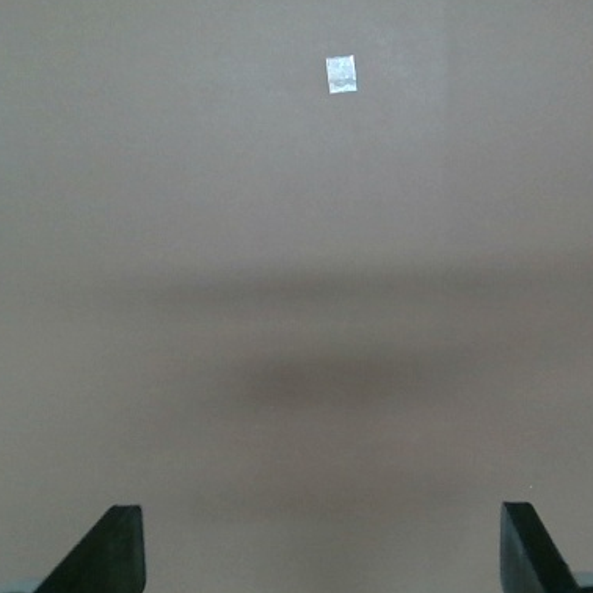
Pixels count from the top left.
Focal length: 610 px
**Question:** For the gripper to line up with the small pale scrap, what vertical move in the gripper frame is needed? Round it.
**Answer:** Roughly 22 cm up.

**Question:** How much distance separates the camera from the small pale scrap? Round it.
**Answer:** Approximately 52 cm.

